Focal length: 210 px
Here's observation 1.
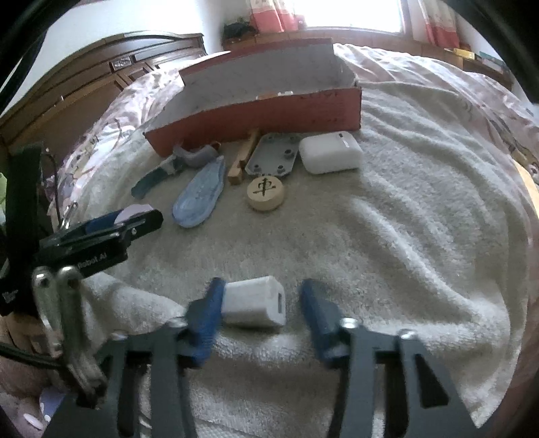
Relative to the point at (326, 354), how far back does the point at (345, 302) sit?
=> 47 mm
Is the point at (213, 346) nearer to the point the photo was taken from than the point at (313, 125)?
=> Yes
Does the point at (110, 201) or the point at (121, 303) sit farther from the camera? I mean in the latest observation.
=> The point at (110, 201)
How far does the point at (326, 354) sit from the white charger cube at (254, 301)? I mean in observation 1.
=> 45 mm
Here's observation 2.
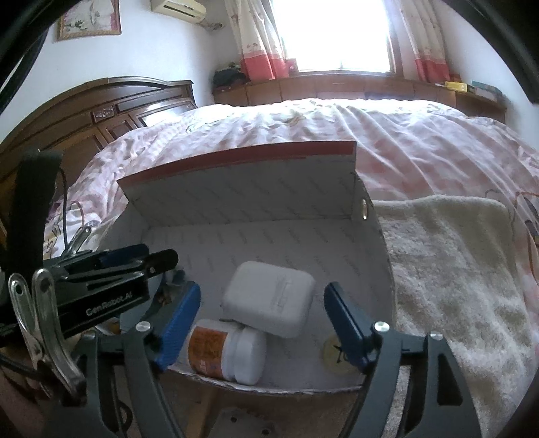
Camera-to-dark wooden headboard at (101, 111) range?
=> 785 mm
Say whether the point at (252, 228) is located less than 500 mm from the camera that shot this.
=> Yes
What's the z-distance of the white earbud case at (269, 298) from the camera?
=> 112 mm
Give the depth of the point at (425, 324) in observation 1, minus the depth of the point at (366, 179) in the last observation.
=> -157 mm
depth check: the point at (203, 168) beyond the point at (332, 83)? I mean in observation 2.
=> No
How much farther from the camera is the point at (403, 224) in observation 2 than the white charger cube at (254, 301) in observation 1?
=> 79 mm
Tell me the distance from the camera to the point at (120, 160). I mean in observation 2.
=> 537 mm
